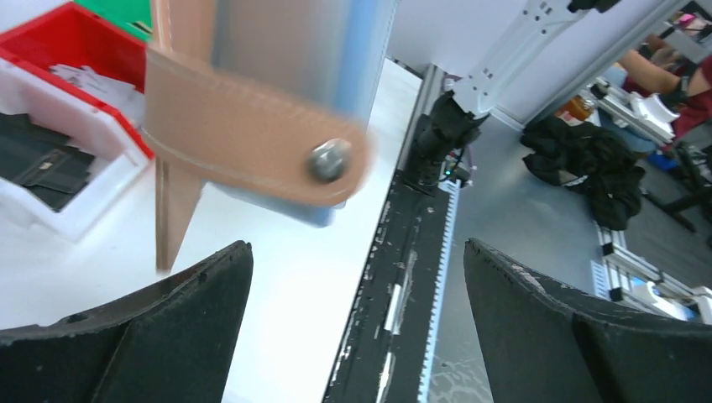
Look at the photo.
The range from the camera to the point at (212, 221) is 46 cm.
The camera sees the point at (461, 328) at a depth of 53 cm.
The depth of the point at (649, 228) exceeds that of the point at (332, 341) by 237 cm.
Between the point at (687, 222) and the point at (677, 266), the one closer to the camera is the point at (677, 266).
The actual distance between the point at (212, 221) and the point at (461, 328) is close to 38 cm.
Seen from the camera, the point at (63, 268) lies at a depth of 37 cm.
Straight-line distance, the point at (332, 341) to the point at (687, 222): 400 cm.
